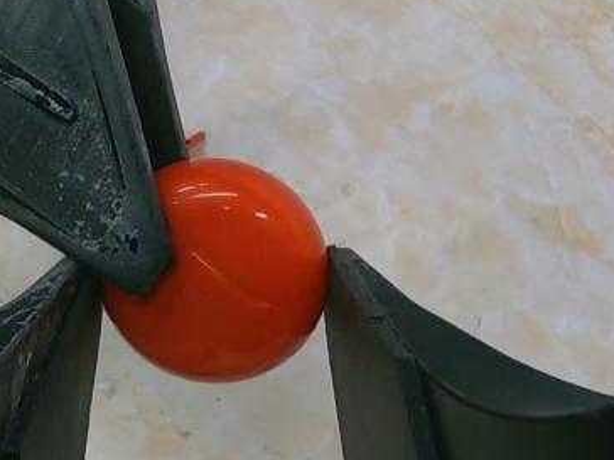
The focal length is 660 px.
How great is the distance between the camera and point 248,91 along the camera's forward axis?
1.348ft

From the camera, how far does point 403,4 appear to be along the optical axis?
1.560 feet

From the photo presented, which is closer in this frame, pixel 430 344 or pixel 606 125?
pixel 430 344

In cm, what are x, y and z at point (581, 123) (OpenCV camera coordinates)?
(18.9, -7.4, 47.1)

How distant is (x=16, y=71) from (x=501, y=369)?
93mm

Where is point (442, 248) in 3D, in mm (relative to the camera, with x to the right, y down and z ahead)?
(79, 10, 402)

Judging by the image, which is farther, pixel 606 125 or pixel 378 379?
pixel 606 125

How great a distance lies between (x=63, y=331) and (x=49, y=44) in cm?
5.0

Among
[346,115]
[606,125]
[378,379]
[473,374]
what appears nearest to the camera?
[473,374]

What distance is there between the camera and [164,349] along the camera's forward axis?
135mm

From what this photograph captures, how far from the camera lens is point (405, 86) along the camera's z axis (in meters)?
0.44

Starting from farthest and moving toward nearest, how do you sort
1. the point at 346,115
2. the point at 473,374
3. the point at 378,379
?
the point at 346,115
the point at 378,379
the point at 473,374

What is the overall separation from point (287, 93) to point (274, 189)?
29.5 centimetres

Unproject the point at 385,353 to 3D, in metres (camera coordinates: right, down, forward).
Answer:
(0.011, 0.018, 0.099)

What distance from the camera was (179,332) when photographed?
13.3 cm

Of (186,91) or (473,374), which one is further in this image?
(186,91)

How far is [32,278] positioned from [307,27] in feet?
0.80

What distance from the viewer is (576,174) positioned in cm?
45.1

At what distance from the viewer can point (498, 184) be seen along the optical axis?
1.416 ft

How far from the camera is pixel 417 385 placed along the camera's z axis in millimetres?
87

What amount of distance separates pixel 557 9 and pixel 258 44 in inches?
9.62

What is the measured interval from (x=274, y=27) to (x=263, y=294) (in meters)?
0.34

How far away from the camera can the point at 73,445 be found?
115mm
